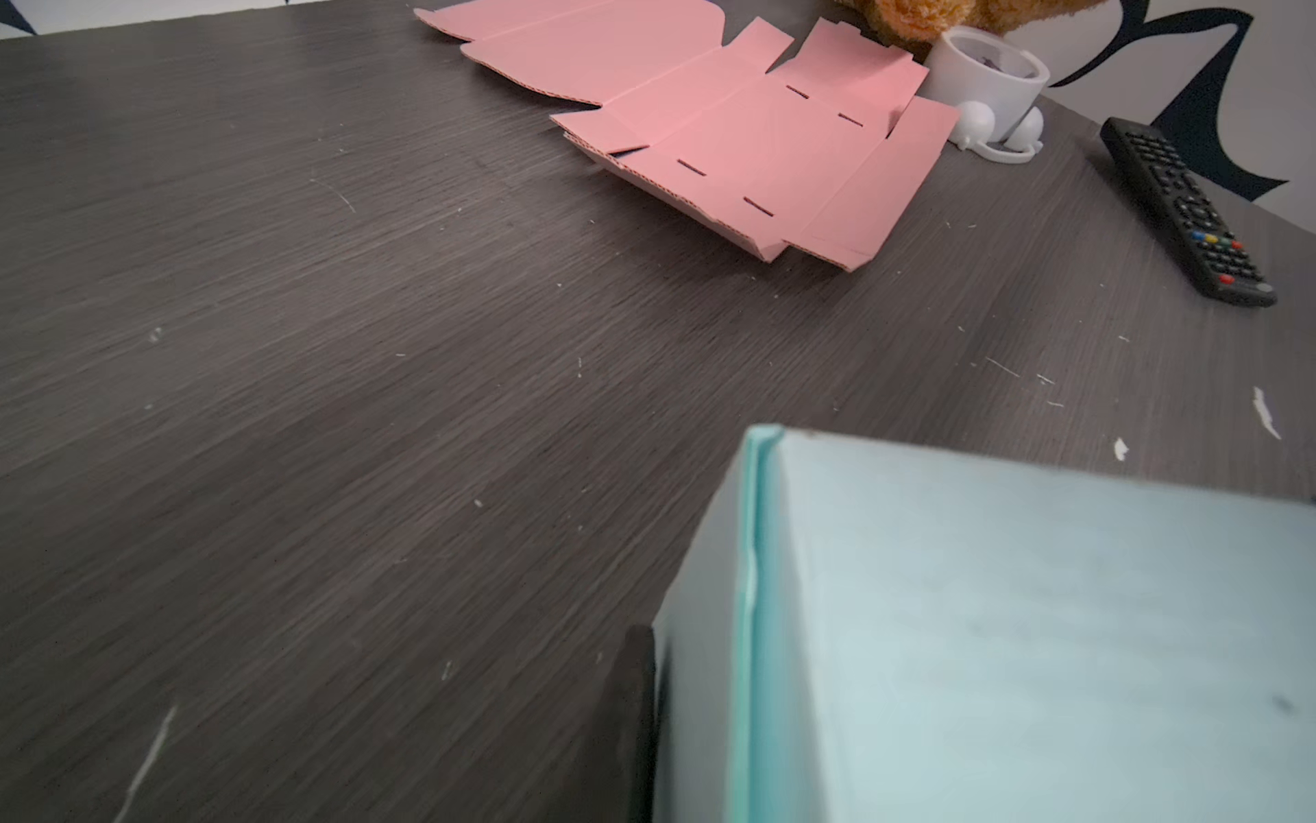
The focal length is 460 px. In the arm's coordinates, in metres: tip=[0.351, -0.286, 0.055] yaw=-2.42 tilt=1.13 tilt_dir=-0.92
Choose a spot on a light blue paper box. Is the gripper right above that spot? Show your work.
Light blue paper box: pixel (953, 638)
Where the gripper would land: (649, 687)
Gap right in the image ≈ 0.018 m
Gap up in the image ≈ -0.009 m, ignoring height (the point only appears above the landing spot because of the viewpoint)
Image right, in the arm's axes = (cos(yaw), sin(yaw)) = (cos(-2.42), sin(-2.42)) = (-0.751, -0.661)
Image up, in the arm's axes = (-sin(yaw), cos(yaw)) = (0.661, -0.751)
Move = gap right · image right + gap up · image up = 0.018 · (-0.751, -0.661) + (-0.009) · (0.661, -0.751) = (-0.019, -0.005) m
Goal = tip + move = (0.351, -0.286) + (-0.019, -0.005) = (0.332, -0.291) m
Distance to move = √((-0.019)² + (-0.005)²) = 0.01965 m
Lined up (within 0.02 m)? 0.01965 < 0.02, so yes
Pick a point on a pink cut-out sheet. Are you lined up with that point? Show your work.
Pink cut-out sheet: pixel (792, 156)
Where the gripper would land: (649, 687)
Gap right in the image ≈ 0.083 m
Gap up in the image ≈ 0.267 m
Image right, in the arm's axes = (cos(yaw), sin(yaw)) = (cos(-2.42), sin(-2.42)) = (-0.751, -0.661)
Image up, in the arm's axes = (-sin(yaw), cos(yaw)) = (0.661, -0.751)
Move = gap right · image right + gap up · image up = 0.083 · (-0.751, -0.661) + 0.267 · (0.661, -0.751) = (0.114, -0.255) m
Goal = tip + move = (0.351, -0.286) + (0.114, -0.255) = (0.465, -0.541) m
Distance to move = √(0.114² + (-0.255)²) = 0.279 m
Lined up (within 0.02 m)? 0.279 ≥ 0.02, so no
